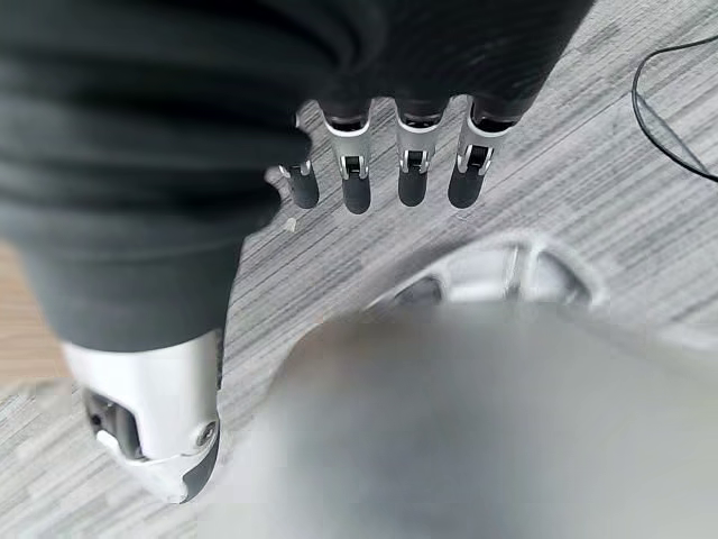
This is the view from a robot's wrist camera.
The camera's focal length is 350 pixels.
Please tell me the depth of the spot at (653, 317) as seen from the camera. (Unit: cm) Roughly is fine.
50 centimeters.

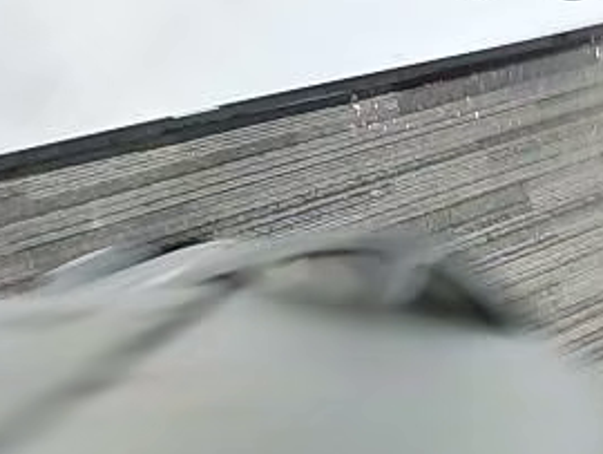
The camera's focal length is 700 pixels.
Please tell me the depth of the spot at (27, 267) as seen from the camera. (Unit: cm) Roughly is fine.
58 centimeters.

